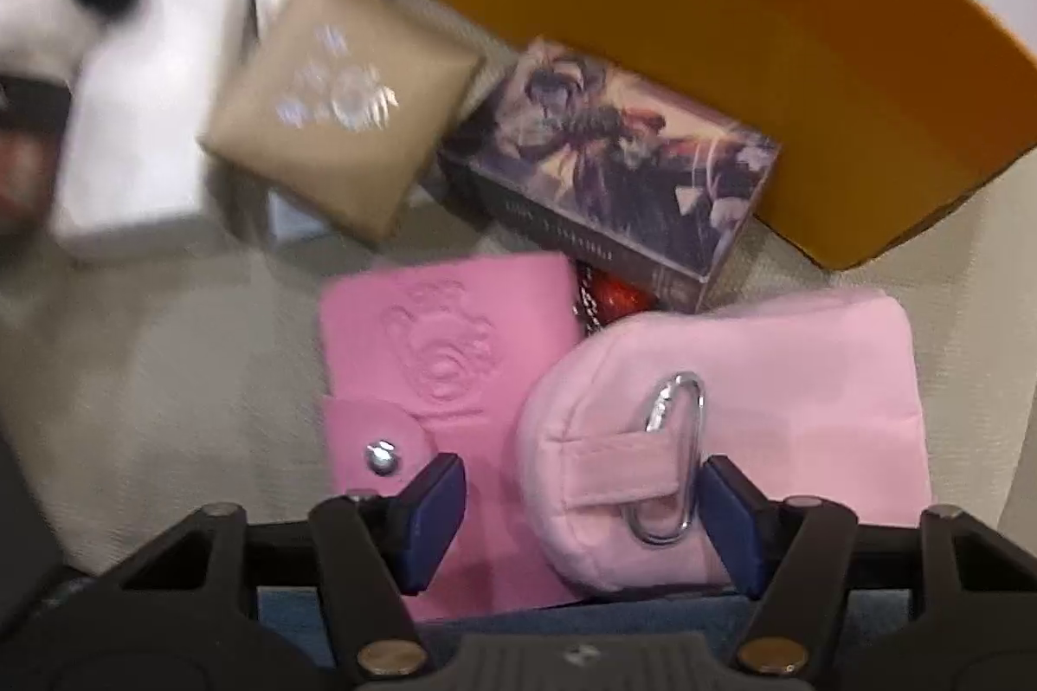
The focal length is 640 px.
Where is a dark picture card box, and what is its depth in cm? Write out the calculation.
Pixel: (621, 176)
Opposite edges: (480, 107), (739, 231)
Apparent span = sqrt((739 - 480)^2 + (231 - 107)^2) = 287 px
Physical span: about 8.1 cm
Distance from the camera = focal length * physical span / apparent span = 640 * 8.1 / 287 = 18.1 cm
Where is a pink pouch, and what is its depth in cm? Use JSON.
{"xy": [814, 406], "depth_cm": 16.2}
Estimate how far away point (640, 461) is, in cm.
13.1
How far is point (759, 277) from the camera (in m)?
0.216
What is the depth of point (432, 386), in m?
0.164
